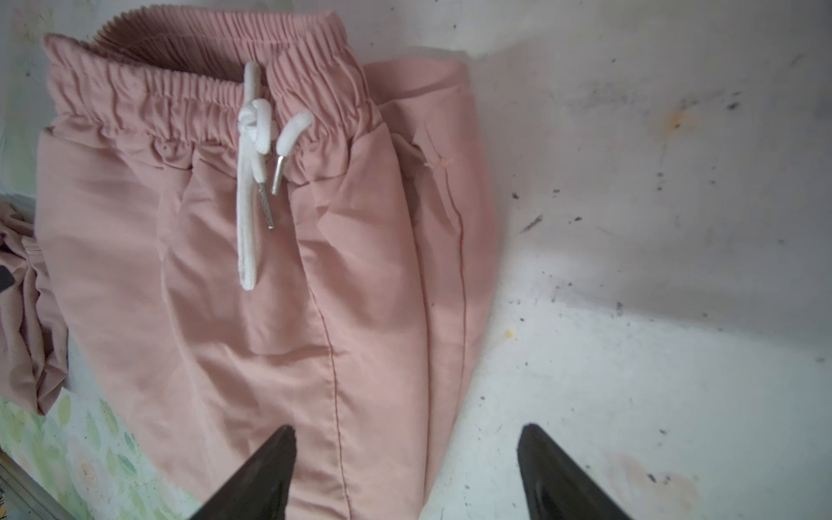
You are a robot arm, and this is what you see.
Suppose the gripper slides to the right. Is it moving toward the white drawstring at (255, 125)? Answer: no
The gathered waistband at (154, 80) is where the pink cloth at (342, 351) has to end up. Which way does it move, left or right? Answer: left
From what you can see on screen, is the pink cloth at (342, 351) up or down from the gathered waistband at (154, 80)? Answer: down
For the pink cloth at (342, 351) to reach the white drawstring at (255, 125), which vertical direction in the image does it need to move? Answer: up
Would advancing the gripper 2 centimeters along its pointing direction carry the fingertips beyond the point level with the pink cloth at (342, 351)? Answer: no
